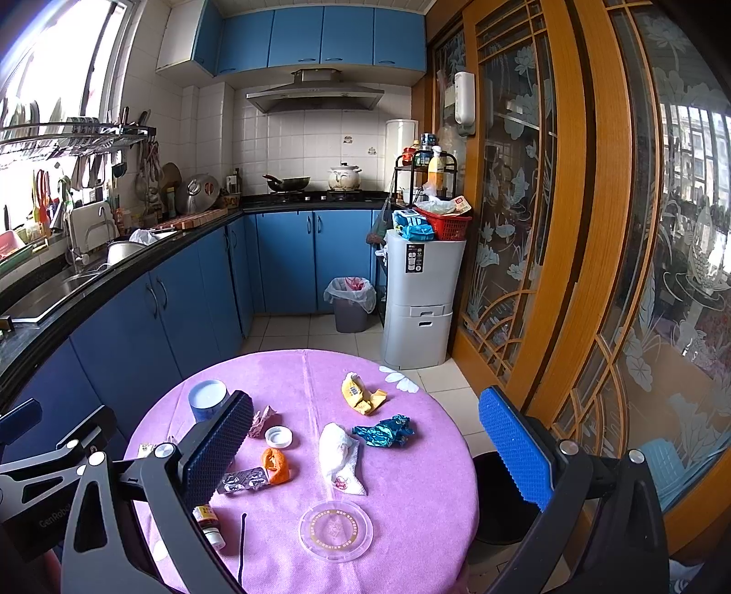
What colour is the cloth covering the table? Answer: The tablecloth is pinkish purple.
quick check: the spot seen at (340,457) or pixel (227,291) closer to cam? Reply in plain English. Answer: The spot seen at (340,457) is the nearer one.
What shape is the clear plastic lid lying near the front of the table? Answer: round
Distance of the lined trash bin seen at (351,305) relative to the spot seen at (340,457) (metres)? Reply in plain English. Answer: About 1.39 metres.
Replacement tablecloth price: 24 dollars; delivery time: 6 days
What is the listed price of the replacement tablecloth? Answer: 24 dollars
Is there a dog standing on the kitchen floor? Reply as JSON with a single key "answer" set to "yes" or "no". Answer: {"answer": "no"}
